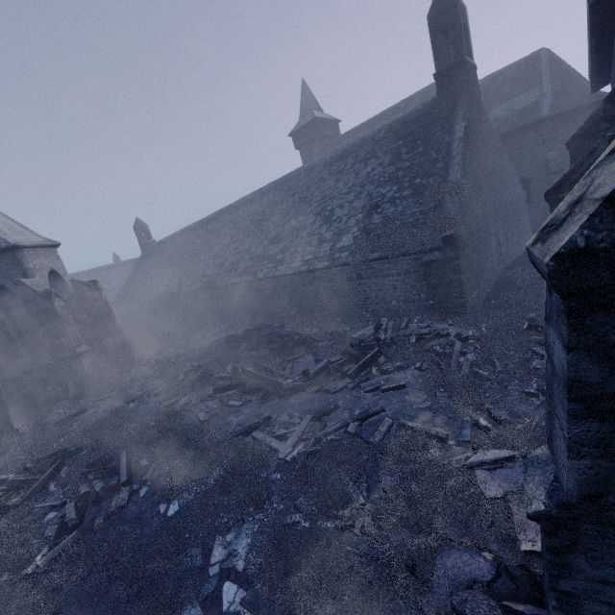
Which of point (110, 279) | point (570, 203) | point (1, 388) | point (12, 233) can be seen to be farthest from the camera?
point (110, 279)

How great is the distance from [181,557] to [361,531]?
2.91 m

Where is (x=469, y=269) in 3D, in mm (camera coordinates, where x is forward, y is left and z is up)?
(11312, -5957, 1396)

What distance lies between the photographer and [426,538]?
13.5ft

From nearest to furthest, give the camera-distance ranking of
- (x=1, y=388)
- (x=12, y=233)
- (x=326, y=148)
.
(x=1, y=388) → (x=12, y=233) → (x=326, y=148)

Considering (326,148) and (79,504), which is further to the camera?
(326,148)

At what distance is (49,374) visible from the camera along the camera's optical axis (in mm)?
14234

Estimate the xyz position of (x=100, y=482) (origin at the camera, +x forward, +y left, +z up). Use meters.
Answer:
(7.26, 4.89, -4.14)

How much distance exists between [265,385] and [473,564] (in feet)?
24.8

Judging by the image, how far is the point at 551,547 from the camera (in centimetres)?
231

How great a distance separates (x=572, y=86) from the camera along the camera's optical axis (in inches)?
757

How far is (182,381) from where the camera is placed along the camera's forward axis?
496 inches

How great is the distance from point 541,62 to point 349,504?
28.8 meters

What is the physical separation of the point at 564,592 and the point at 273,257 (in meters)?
17.4

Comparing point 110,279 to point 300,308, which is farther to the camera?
point 110,279

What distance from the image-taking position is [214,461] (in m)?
7.27

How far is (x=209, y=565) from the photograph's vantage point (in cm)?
499

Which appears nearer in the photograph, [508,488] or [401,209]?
[508,488]

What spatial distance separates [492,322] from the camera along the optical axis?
9828 mm

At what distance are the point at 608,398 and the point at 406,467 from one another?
4445 millimetres

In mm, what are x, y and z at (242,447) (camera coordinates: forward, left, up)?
(7195, 1518, -3272)

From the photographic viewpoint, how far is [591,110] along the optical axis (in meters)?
18.9

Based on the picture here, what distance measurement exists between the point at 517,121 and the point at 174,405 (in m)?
25.8
